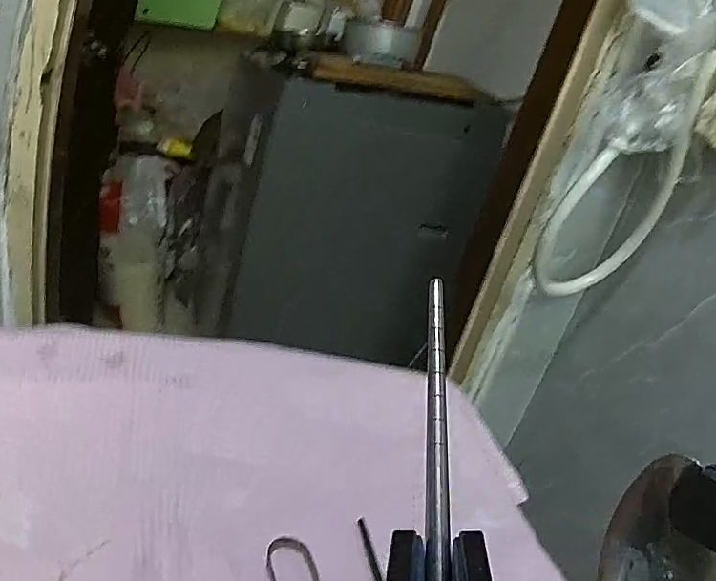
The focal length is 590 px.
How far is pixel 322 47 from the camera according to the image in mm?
1289

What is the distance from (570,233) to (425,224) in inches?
16.55

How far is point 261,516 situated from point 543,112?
725 millimetres

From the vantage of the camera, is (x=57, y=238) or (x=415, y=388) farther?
(x=57, y=238)

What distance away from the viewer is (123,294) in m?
1.596

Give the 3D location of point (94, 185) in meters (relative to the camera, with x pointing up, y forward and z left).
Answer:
(0.286, 1.373, 0.667)

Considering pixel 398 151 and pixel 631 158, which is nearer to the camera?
pixel 631 158

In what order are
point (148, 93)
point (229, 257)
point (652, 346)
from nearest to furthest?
point (652, 346) < point (229, 257) < point (148, 93)

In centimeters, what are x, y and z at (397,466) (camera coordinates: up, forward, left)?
(-11.3, 36.5, -2.5)

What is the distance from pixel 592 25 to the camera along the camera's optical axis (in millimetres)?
730

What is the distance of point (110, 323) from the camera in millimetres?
1642

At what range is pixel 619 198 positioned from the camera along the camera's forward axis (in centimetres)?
80.9

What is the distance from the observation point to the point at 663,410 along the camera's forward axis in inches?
27.60

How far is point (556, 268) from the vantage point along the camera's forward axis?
861 mm

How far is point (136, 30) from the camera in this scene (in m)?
1.653

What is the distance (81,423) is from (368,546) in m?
0.183

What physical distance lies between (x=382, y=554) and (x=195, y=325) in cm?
138.9

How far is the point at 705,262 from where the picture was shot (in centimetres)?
66.9

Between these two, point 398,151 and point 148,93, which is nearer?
point 398,151

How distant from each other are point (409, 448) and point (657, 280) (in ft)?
1.764

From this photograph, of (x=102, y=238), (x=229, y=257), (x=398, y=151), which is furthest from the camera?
(x=102, y=238)

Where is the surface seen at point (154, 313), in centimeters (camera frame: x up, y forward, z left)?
(-5.0, 167.6, 60.5)

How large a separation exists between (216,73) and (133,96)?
1.005 ft
